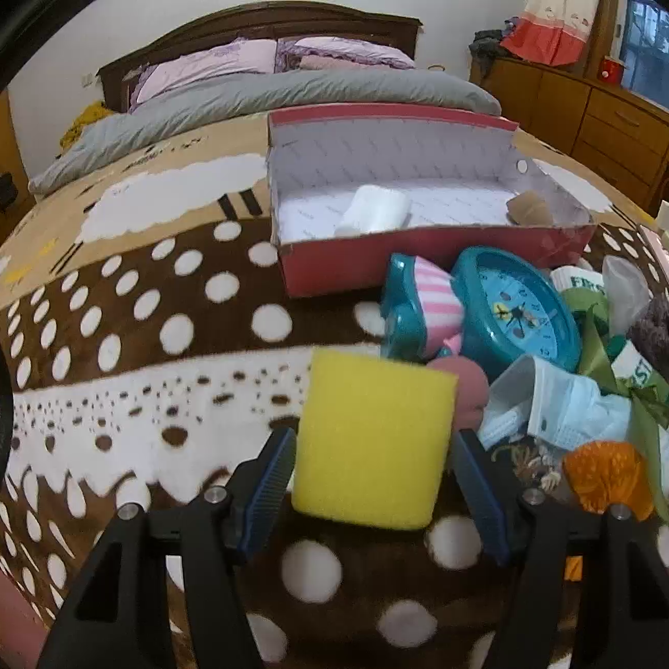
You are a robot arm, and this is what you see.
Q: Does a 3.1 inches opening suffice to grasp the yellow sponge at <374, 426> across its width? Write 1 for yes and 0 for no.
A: 1
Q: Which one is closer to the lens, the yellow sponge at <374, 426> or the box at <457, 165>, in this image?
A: The yellow sponge.
